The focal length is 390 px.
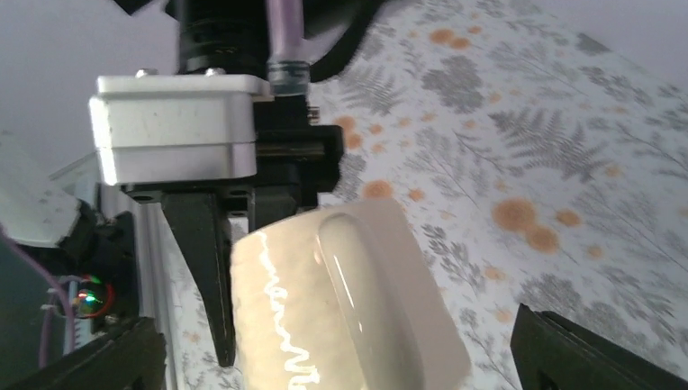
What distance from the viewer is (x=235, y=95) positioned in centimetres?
10.3

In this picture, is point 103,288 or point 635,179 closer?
point 635,179

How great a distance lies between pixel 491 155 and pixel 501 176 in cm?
3.7

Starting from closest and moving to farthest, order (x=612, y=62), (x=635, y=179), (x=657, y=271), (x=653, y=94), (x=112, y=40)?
(x=657, y=271), (x=635, y=179), (x=653, y=94), (x=612, y=62), (x=112, y=40)

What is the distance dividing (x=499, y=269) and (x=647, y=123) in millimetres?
261

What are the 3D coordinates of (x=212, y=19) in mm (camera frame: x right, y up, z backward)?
(-61, 81, -177)

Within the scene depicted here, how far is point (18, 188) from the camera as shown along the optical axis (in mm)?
381

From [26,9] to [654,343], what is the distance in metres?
0.893

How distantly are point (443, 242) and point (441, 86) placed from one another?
0.266m

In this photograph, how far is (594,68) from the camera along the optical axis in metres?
0.535

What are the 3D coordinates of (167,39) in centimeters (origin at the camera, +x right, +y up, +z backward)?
(-31.1, 27.5, -67.6)

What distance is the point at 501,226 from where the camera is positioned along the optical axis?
45.0 cm

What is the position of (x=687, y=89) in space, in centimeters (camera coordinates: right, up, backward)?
(41.8, 12.8, -47.3)

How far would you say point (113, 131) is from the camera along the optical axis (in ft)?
0.323

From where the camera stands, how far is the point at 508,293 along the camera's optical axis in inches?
16.07

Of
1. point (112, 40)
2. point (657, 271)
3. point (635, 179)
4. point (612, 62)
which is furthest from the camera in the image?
point (112, 40)

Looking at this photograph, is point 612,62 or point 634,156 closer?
point 634,156

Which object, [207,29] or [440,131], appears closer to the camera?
[207,29]

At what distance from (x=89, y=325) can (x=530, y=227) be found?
23.45 inches

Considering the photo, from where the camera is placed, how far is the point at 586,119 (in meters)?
0.496

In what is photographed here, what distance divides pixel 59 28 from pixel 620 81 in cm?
83.1

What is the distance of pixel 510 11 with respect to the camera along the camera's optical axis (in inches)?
25.56

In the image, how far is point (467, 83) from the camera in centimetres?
58.8
